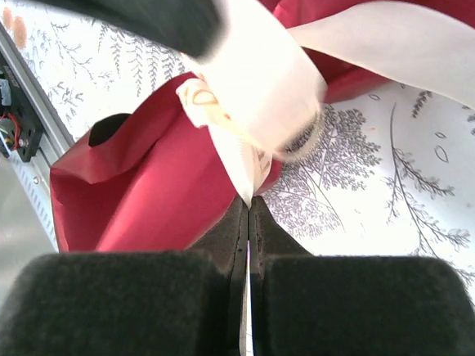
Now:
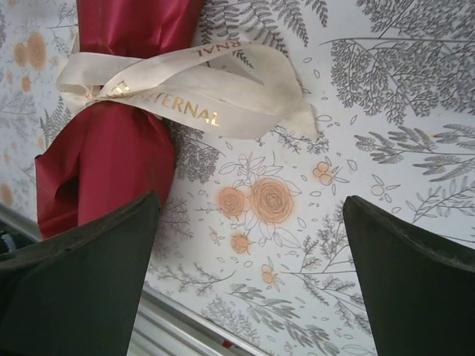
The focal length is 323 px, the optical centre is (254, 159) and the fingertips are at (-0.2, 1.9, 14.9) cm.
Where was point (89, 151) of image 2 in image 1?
[166, 147]
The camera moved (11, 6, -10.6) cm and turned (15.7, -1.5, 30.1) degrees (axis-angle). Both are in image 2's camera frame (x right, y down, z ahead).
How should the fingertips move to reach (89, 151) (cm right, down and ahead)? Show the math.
In image 1: (166, 147)
Lens distortion: small
Without the rotation = (166, 147) rotated by (-15.7, 1.5, -30.1) degrees = (200, 279)
Disparity in y = 279 − 151 = 128 px
Pixels from centre = 279 − 159 = 120 px
Depth = (focal length × move down − pixels from centre × move ahead) ÷ disparity = (323 × 6 − 120 × (-10.6)) ÷ 128 = (1938 − (-1272)) ÷ 128 = 3210 ÷ 128 = 25.1 cm
Right of the camera = (x − centre x) × depth ÷ focal length = (89 − 254) × 25.1 ÷ 323 = -12.8 cm
Down from the camera = (y − centre y) × depth ÷ focal length = (151 − 159) × 25.1 ÷ 323 = -0.6 cm
From the fingertips = (right, down, depth) − fingertips = (-12.8, -0.6, 25.1) − (-0.2, 1.9, 14.9) = (-12.6, -2.5, 10.2) cm
Between the fingers? no
